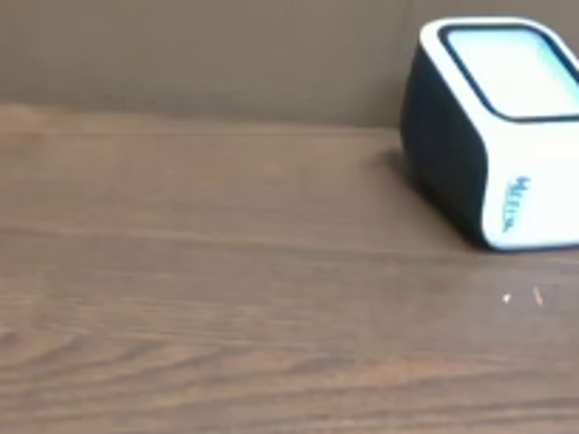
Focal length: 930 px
What distance separates point x=483, y=43 from the camera?
Answer: Approximately 0.549 m.
Could you estimate how far point x=106, y=58 is from the camera?
Answer: Approximately 0.603 m.
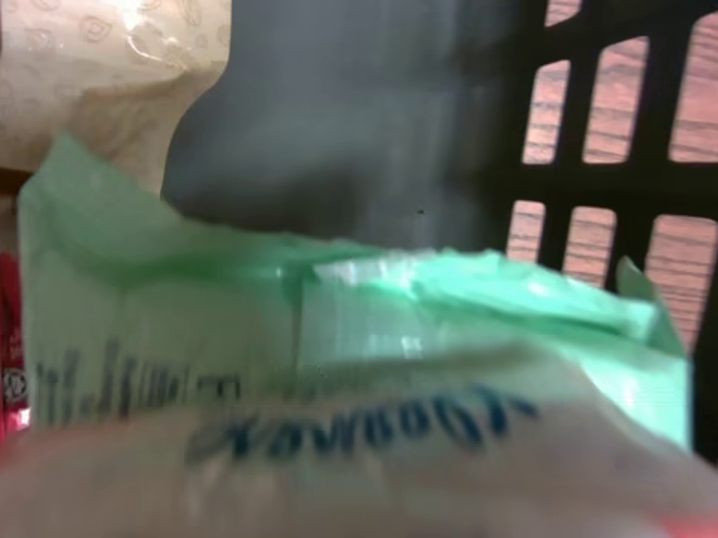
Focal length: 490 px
What distance separates point x=696, y=298 from the camera?
Answer: Approximately 0.218 m.
Could you estimate how far point x=171, y=102 is from the camera?
Answer: Approximately 0.112 m.
